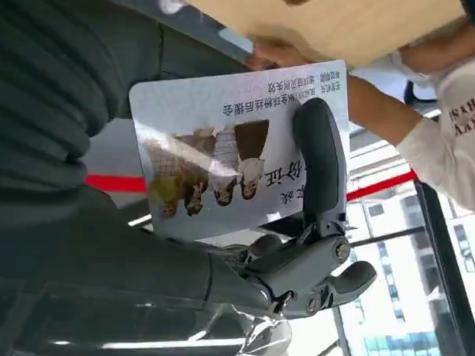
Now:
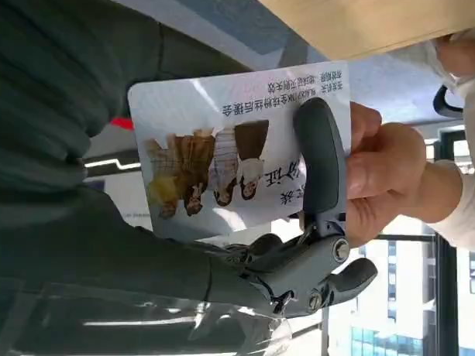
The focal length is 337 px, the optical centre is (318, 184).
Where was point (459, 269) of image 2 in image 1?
[455, 249]
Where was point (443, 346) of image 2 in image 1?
[456, 331]
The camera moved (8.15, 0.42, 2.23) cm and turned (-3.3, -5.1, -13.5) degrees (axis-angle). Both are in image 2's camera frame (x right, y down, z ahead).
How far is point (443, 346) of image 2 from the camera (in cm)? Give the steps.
In image 1: (456, 331)
Lens distortion: small
Corrected for the turn = (456, 331) rotated by (3.3, 5.1, 13.5) degrees = (451, 345)
Parallax in x = 451 − 443 = 8 px, too small to triangulate
Estimated depth ≈ 313.9 cm
